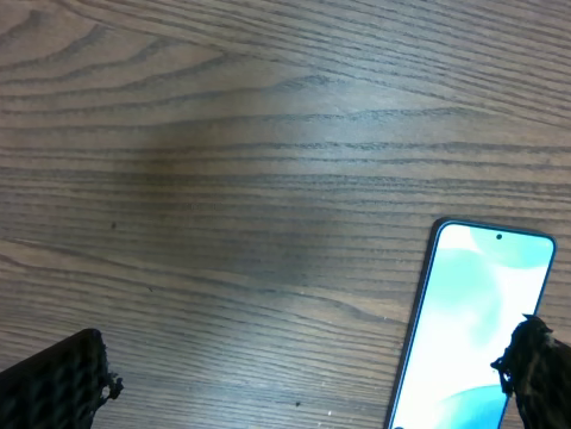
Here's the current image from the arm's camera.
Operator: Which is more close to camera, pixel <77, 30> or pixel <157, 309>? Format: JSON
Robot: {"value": "pixel <77, 30>"}
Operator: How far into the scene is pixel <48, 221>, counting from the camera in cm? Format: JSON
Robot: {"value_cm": 21.6}
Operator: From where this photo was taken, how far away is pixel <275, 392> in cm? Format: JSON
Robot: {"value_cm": 24.6}
